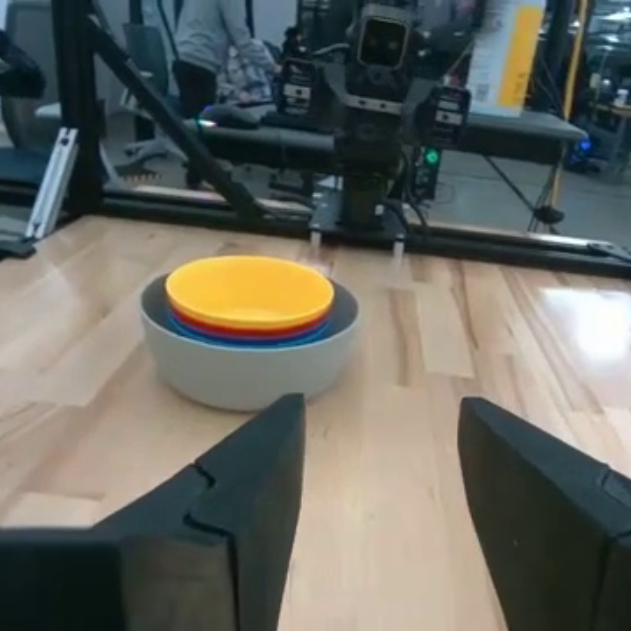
Q1. The gripper needs to line up with the yellow bowl near column 237, row 291; what side-to-side move does that take?
A. right 9.0 cm B. left 9.0 cm
A1. B

Q2. How far must the jaws travel forward to reach the level of the blue bowl near column 191, row 333?
A. 44.4 cm B. 81.6 cm C. 13.2 cm D. 24.2 cm
A2. D

Q3. How far do the fingertips need to slide left or right to match up with the grey bowl near column 233, row 377?
A. right 7.8 cm B. left 7.8 cm
A3. B

Q4. How far is the yellow bowl near column 237, row 291 beyond where the jaws currently end, along the gripper axis?
A. 9.4 cm B. 32.0 cm C. 17.4 cm D. 5.1 cm
A4. B

